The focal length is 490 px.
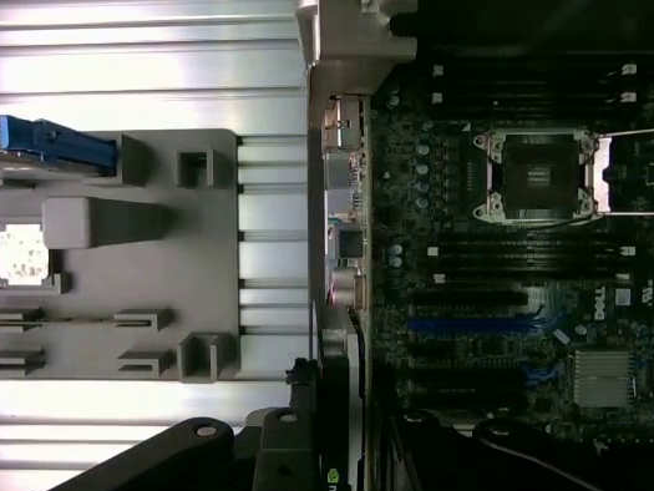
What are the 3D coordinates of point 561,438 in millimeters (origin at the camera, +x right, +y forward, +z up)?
(189, 399, -155)

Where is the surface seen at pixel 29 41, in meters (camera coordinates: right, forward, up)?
(-0.253, 0.404, 0.173)

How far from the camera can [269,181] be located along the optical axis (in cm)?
40.7

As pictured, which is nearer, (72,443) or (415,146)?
(415,146)

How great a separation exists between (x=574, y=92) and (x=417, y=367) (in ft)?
0.809

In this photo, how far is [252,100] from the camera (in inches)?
15.82

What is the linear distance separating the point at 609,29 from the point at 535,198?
4.95 inches

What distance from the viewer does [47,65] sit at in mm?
405

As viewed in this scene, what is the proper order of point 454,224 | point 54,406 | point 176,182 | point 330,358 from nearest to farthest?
point 330,358 → point 176,182 → point 454,224 → point 54,406

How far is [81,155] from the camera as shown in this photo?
0.319m

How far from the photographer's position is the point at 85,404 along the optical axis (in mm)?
421

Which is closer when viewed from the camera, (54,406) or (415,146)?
(415,146)

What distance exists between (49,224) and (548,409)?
383mm

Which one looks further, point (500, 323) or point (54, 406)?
point (54, 406)

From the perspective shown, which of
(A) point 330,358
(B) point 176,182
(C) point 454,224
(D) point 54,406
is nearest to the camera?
(A) point 330,358

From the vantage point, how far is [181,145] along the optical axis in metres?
0.401

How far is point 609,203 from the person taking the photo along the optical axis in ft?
1.224

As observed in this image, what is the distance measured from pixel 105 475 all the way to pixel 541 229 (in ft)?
1.215

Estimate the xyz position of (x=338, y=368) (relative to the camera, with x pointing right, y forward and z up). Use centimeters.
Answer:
(0.3, 13.8, -3.4)

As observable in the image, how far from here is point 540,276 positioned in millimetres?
388

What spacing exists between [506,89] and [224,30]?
23.1cm

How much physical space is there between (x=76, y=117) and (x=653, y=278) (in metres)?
0.489

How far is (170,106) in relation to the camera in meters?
0.404
